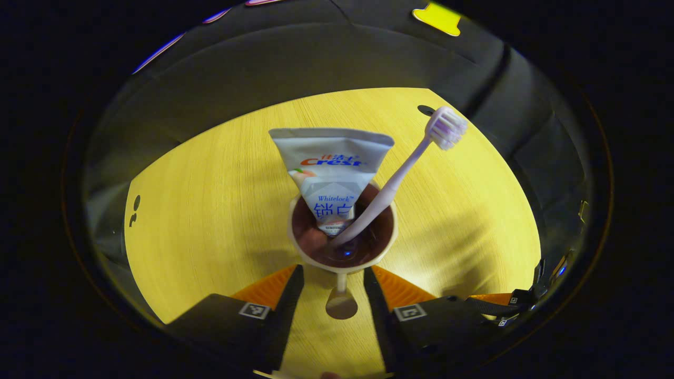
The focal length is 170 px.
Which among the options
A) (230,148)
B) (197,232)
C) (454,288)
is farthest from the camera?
(230,148)

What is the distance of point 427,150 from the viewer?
0.824 feet

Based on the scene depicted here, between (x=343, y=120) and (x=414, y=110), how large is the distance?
173 millimetres

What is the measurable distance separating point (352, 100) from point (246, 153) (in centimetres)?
24.6

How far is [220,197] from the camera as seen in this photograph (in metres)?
0.212

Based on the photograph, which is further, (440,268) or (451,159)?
(451,159)

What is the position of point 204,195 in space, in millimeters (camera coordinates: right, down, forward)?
(-214, 4, 213)

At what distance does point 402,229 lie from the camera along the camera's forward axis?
0.640ft

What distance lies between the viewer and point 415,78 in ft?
1.072

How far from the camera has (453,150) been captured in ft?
0.836

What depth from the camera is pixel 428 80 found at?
0.335m

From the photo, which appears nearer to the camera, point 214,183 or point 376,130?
point 214,183

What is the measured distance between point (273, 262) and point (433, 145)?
326 millimetres

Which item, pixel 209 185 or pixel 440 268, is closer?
pixel 440 268

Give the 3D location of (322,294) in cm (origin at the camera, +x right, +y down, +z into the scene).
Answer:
(-1.6, 13.4, 16.3)

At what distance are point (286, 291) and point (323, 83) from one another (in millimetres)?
402

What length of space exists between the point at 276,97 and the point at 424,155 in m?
0.324

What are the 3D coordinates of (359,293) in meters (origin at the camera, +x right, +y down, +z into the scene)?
(0.027, 0.133, 0.162)

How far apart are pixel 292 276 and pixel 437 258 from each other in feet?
0.597

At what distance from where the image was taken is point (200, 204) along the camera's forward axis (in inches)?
8.12

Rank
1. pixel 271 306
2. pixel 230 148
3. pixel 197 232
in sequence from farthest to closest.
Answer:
pixel 230 148
pixel 197 232
pixel 271 306

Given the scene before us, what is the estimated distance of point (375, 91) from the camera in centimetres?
33.2

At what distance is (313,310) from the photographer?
0.151m
